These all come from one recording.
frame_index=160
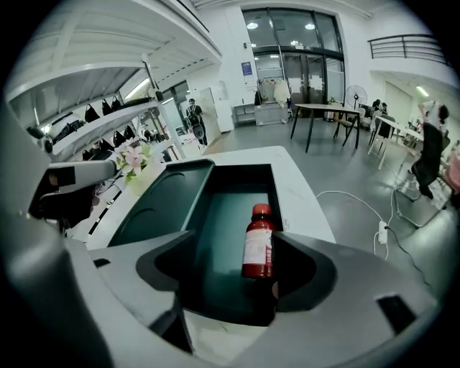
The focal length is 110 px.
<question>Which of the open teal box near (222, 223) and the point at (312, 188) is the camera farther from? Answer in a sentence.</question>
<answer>Of the open teal box near (222, 223) and the point at (312, 188), the more remote from the camera is the point at (312, 188).</answer>
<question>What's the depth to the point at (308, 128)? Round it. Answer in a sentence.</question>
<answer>The camera sees the point at (308, 128) at a depth of 2.42 m.</answer>
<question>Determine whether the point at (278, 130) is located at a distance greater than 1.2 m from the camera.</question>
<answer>Yes</answer>
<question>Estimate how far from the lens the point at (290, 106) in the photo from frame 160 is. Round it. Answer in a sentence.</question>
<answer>Measured from the camera, the point at (290, 106) in the photo from frame 160 is 2.98 m away.</answer>
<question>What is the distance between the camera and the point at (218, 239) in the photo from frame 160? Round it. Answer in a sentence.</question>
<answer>The point at (218, 239) in the photo from frame 160 is at a depth of 0.17 m.</answer>
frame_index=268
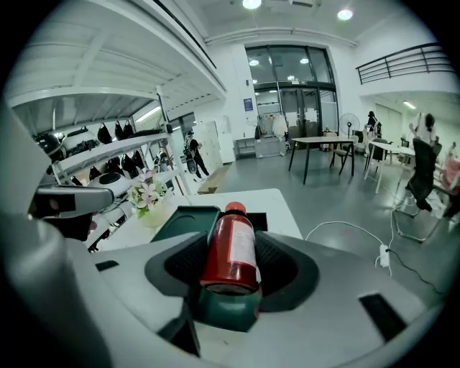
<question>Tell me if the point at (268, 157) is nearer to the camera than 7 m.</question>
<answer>Yes</answer>
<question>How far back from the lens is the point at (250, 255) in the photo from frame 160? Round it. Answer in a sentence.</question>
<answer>The picture puts the point at (250, 255) in the photo from frame 160 at a depth of 0.11 m.</answer>
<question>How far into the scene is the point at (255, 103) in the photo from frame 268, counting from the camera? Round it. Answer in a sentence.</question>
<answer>Measured from the camera, the point at (255, 103) in the photo from frame 268 is 3.40 m away.</answer>
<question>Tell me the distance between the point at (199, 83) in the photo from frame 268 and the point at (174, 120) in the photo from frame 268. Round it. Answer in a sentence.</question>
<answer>The vector from the point at (199, 83) in the photo from frame 268 to the point at (174, 120) in the photo from frame 268 has a length of 3.00 m.</answer>
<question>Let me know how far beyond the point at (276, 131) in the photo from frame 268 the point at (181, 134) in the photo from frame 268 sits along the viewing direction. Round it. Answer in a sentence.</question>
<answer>The camera's distance to the point at (181, 134) in the photo from frame 268 is greater than its distance to the point at (276, 131) in the photo from frame 268 by 1.02 m.</answer>
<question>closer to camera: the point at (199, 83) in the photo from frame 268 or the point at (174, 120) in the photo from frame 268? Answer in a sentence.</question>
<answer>Between the point at (174, 120) in the photo from frame 268 and the point at (199, 83) in the photo from frame 268, the nearer to the camera turns out to be the point at (199, 83) in the photo from frame 268.</answer>
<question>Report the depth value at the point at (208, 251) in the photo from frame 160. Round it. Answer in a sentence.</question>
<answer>In camera coordinates, the point at (208, 251) in the photo from frame 160 has a depth of 0.16 m.</answer>
